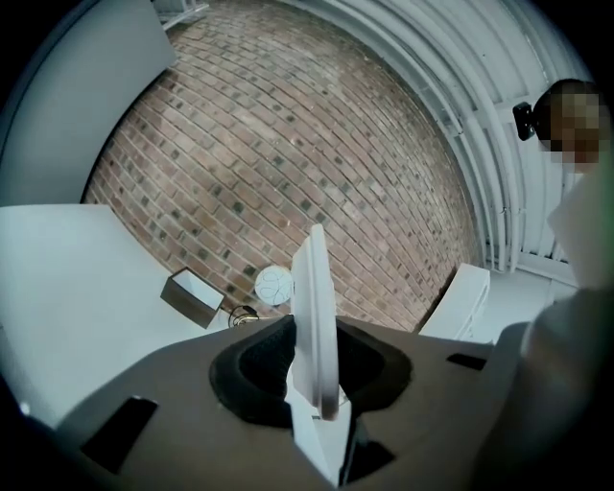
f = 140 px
Between the surface at [258, 292] and the surface at [279, 164], the one closer to the camera is the surface at [258, 292].
The segment joining the surface at [220, 327] and the surface at [177, 220] has a length of 451 mm.
The Euclidean distance from the surface at [279, 164] to the surface at [213, 219] measures 330 mm.
The real-world distance between the surface at [258, 292] and the surface at [209, 206] is approximately 371 mm.
From the lens, the surface at [426, 156] is about 682 mm away.
